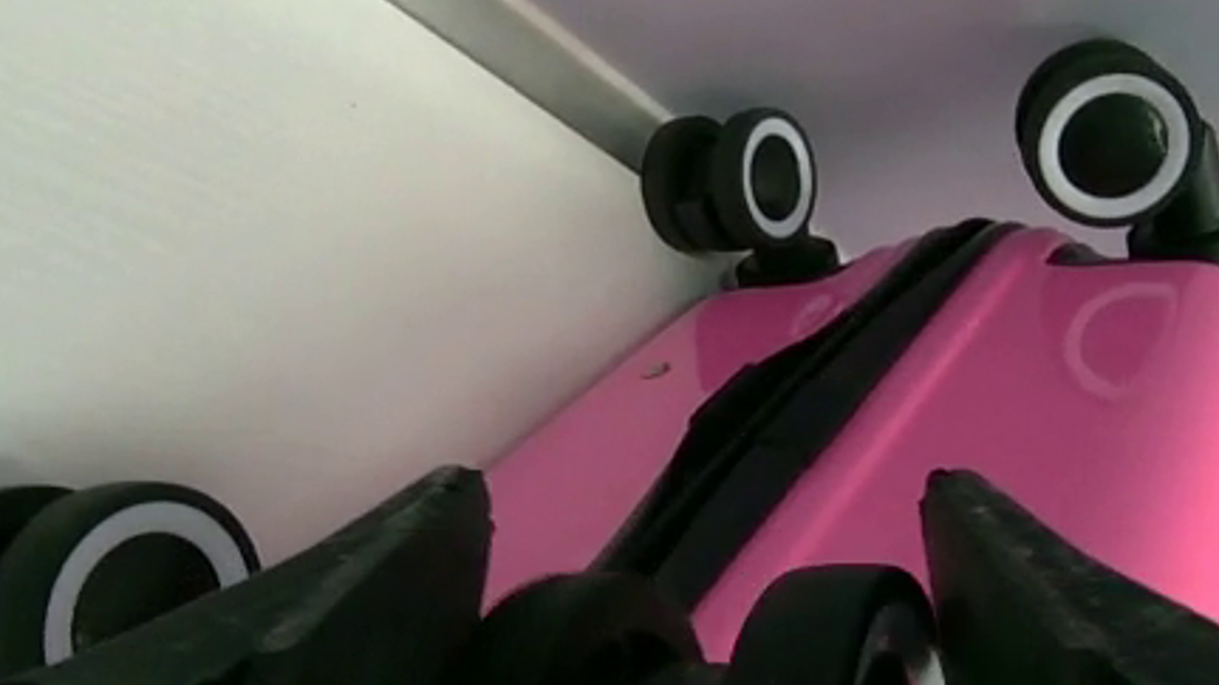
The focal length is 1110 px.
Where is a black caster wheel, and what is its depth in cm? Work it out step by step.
Location: (1110, 125)
Edges: (1030, 77), (1177, 192)
Apparent size = sqrt((1177 - 1030)^2 + (192 - 77)^2) = 187 px
Physical size ≈ 5.9 cm
Distance from the camera = focal length * physical size / apparent size = 1110 * 5.9 / 187 = 35.0 cm
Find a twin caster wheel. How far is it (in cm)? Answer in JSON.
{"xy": [15, 578], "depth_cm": 20.1}
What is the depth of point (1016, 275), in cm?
33.3
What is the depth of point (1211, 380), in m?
0.284
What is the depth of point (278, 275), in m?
0.288
